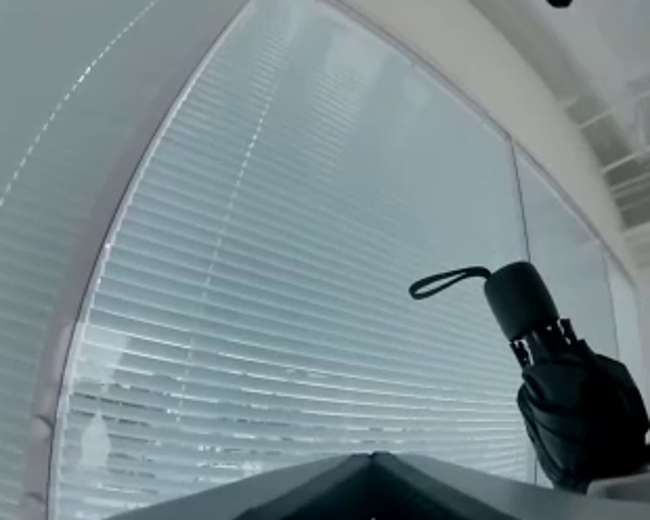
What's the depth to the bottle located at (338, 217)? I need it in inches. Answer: bottle not visible
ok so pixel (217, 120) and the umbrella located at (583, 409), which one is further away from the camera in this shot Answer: pixel (217, 120)
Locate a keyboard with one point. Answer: keyboard not visible
